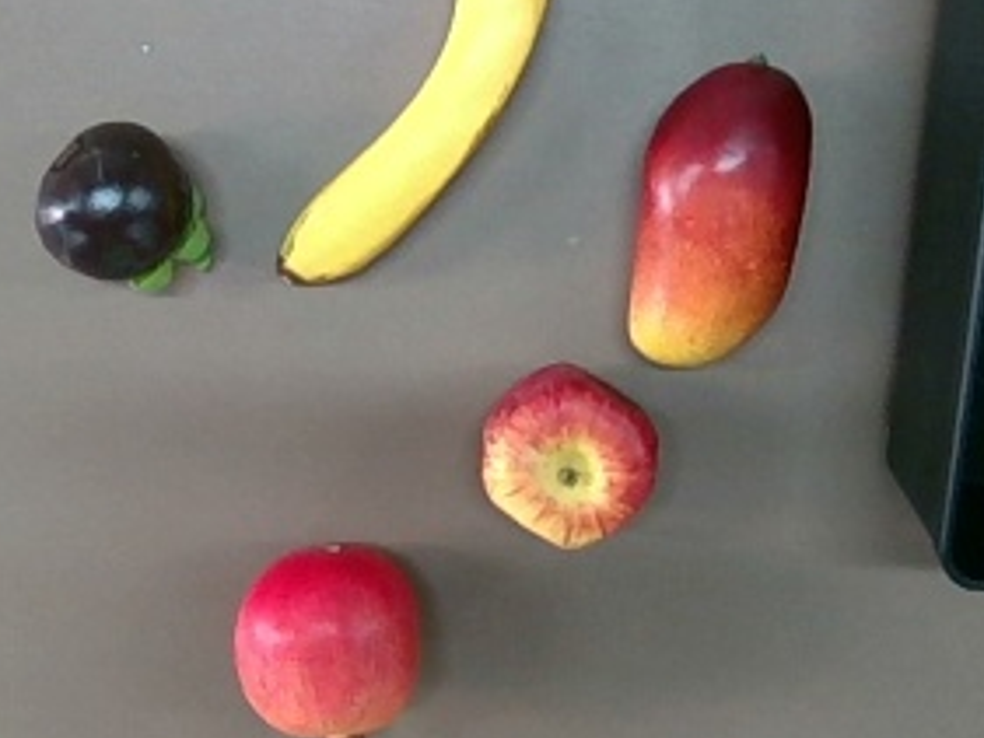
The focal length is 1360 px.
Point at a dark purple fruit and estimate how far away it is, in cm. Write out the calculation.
Position in the image: (117, 201)
Edges: (78, 134), (155, 287)
Size in pixels = sqrt((155 - 78)^2 + (287 - 134)^2) = 171 px
Real size ≈ 6.7 cm
Depth = focal length * real size / size in pixels = 1360 * 6.7 / 171 = 53.3 cm
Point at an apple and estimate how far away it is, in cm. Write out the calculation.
Position in the image: (569, 449)
Edges: (491, 410), (644, 502)
Size in pixels = sqrt((644 - 491)^2 + (502 - 410)^2) = 179 px
Real size ≈ 6.9 cm
Depth = focal length * real size / size in pixels = 1360 * 6.9 / 179 = 52.4 cm
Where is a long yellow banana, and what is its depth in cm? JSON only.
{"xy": [372, 201], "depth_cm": 53.0}
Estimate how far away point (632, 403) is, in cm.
53.5
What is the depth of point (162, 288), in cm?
57.4
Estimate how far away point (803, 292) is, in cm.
56.5
